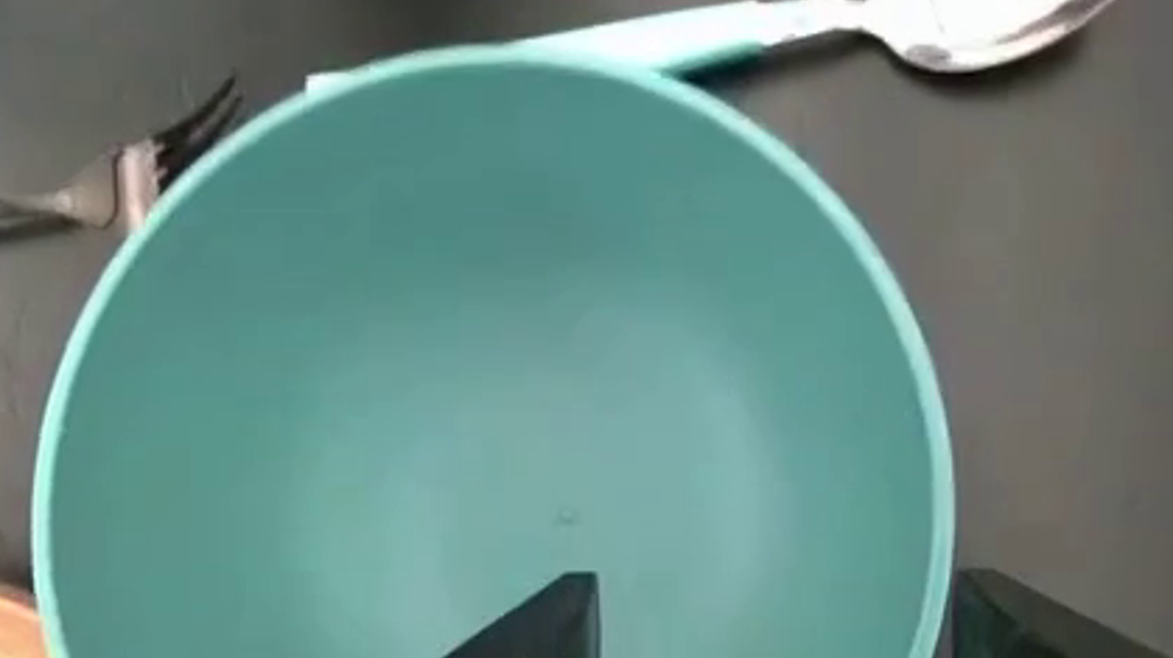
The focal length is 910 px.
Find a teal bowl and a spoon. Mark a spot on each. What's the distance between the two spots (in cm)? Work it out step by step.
Teal bowl: pixel (488, 424), depth ≈ 20.9 cm
Spoon: pixel (992, 1), depth ≈ 20.7 cm
Difference across the image ≈ 15.1 cm
Depth difference = 20.9 - 20.7 = 0.2 cm
Distance = √(difference across the image² + depth difference²) = √(15.1² + 0.2²) = 15.1 cm
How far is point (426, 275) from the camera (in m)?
0.190
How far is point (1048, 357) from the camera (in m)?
0.208
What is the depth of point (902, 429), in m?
0.144
